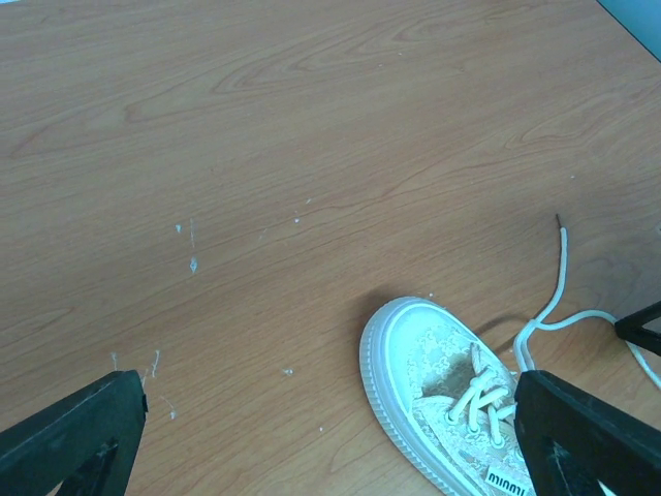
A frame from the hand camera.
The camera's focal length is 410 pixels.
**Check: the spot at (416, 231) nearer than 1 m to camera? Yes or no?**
Yes

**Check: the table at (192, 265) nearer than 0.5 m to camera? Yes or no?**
Yes

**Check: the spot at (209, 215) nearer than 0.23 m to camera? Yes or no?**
No

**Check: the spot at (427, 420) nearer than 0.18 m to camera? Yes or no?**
No

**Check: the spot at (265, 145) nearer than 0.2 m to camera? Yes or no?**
No

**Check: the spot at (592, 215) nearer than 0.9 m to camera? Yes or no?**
Yes

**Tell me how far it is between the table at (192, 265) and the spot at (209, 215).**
0.050 m

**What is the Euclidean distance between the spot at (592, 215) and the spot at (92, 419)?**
0.491 m

